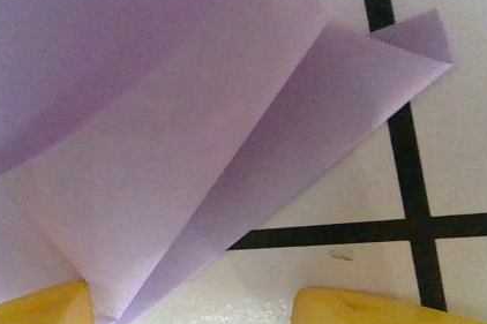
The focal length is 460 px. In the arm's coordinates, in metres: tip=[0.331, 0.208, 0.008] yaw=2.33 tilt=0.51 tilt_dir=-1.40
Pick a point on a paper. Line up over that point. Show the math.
Paper: at (139, 107)
Spot straight below the gripper: (196, 304)
Offset right in the picture ≈ -0.010 m
Offset up in the picture ≈ 0.040 m
Picture right, in the arm's axes = (cos(yaw), sin(yaw)) = (cos(2.33), sin(2.33)) = (-0.688, 0.725)
Picture up, in the arm's axes = (-sin(yaw), cos(yaw)) = (-0.725, -0.688)
Move = offset right × picture right + offset up × picture up = -0.010 × (-0.688, 0.725) + 0.040 × (-0.725, -0.688) = (-0.022, -0.035) m
New position = tip + move = (0.331, 0.208) + (-0.022, -0.035) = (0.309, 0.173) m
Length of the move = √((-0.022)² + (-0.035)²) = 0.041 m
Already lined up (within 0.02 m)? 0.041 ≥ 0.02, so no
